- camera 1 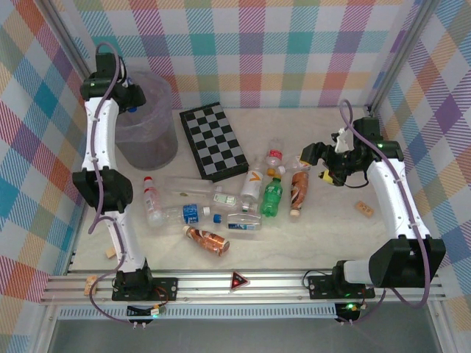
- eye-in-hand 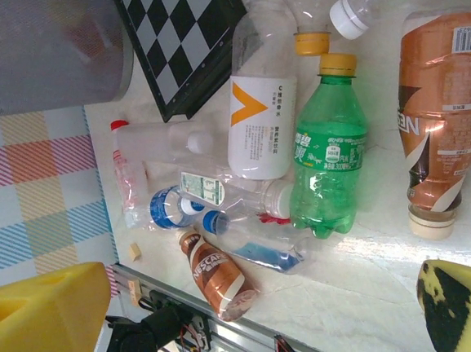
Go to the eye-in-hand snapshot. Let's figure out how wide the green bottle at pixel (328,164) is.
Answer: 5.7 centimetres
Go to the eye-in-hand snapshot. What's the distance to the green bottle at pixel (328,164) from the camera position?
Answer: 26.3 centimetres
